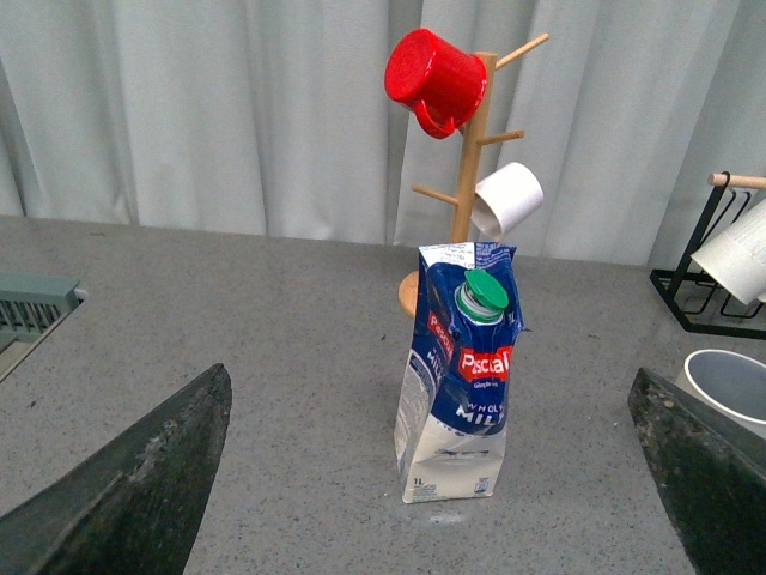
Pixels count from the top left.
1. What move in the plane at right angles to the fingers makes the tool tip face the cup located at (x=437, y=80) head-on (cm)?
right 3.8 cm; up 2.1 cm
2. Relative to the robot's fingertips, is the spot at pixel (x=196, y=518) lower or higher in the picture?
lower
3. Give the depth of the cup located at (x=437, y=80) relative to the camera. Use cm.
41.4 cm
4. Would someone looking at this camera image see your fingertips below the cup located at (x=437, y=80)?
yes
